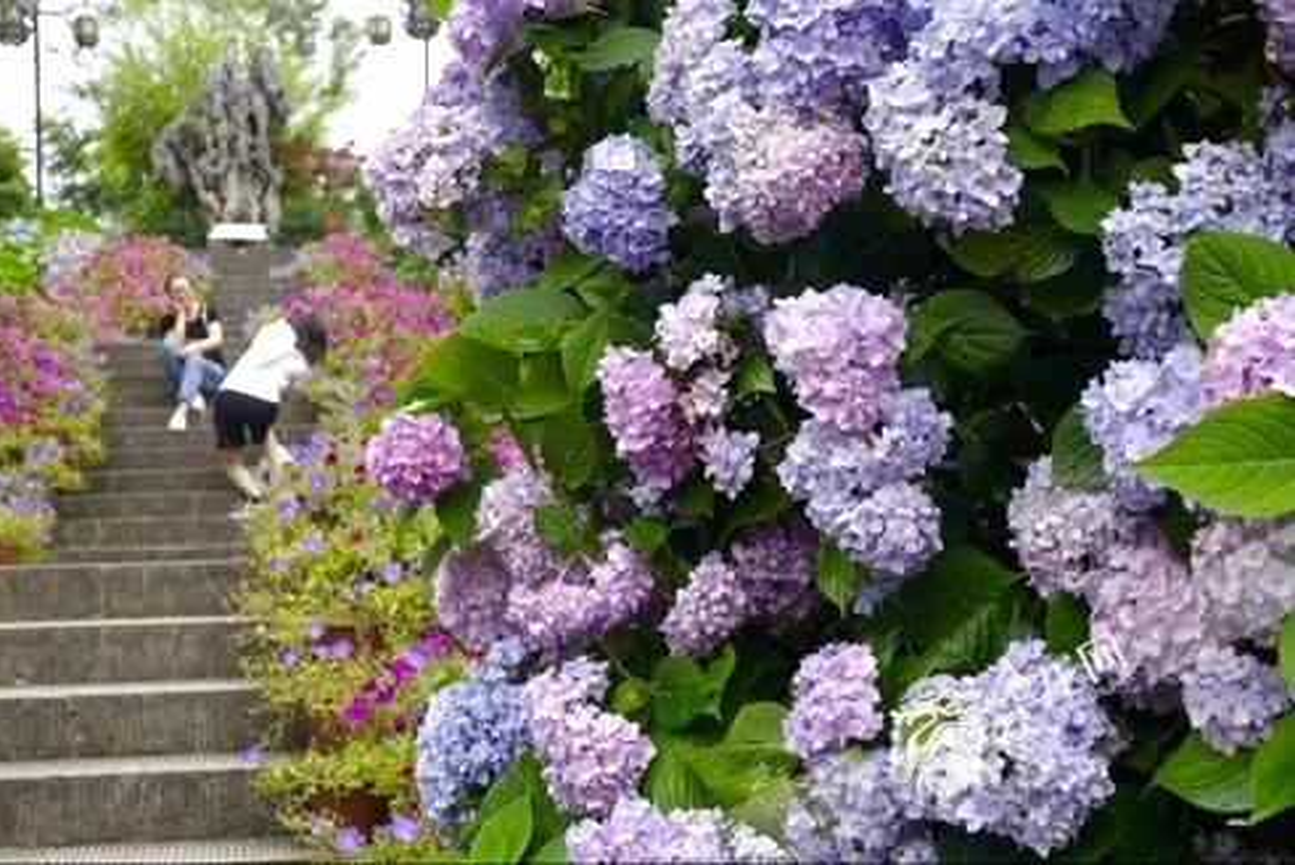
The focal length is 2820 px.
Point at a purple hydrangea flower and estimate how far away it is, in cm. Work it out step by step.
Pixel: (780, 173)
Endpoints: (706, 186), (862, 157)
Size in the image = √((862 - 706)² + (186 - 157)²) = 159 px
Real size ≈ 13.2 cm
Depth = focal length × real size / size in the image = 2820 × 13.2 / 159 = 234.1 cm
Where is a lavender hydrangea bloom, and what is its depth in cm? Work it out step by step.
Pixel: (1008, 749)
Endpoints: (894, 744), (1106, 755)
Size in the image = √((1106 - 894)² + (755 - 744)²) = 212 px
Real size ≈ 16.7 cm
Depth = focal length × real size / size in the image = 2820 × 16.7 / 212 = 222.1 cm
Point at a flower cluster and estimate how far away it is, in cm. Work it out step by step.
Pixel: (582, 739)
Endpoints: (553, 670), (611, 808)
Size in the image = √((611 - 553)² + (808 - 670)²) = 150 px
Real size ≈ 12.7 cm
Depth = focal length × real size / size in the image = 2820 × 12.7 / 150 = 238.8 cm
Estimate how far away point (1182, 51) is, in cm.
229.6
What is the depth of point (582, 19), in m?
2.51
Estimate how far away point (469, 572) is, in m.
2.60
